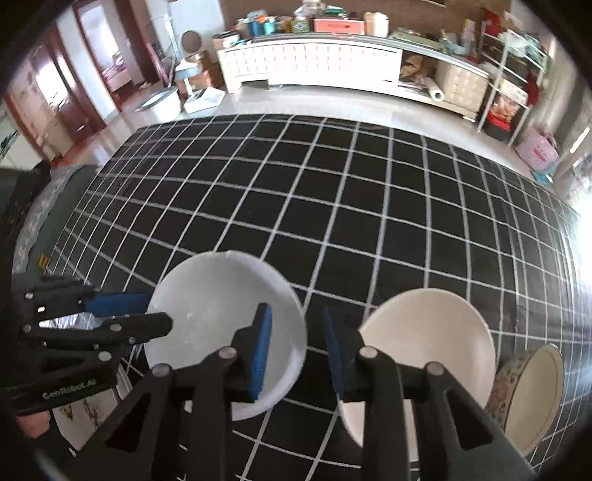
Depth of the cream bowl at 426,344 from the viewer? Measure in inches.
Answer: 4.8 in
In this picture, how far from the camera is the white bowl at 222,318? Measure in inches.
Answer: 6.2 in
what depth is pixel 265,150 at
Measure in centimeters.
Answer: 26.4 cm
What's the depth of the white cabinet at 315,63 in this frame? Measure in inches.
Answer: 38.2 in
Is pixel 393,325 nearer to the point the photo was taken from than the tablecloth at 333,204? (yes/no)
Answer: yes
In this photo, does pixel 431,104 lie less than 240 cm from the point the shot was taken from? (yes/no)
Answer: yes
